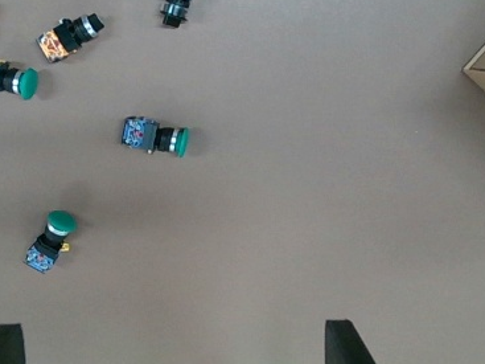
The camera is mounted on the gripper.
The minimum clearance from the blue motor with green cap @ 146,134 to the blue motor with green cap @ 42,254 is 118 millimetres.
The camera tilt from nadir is 16 deg.
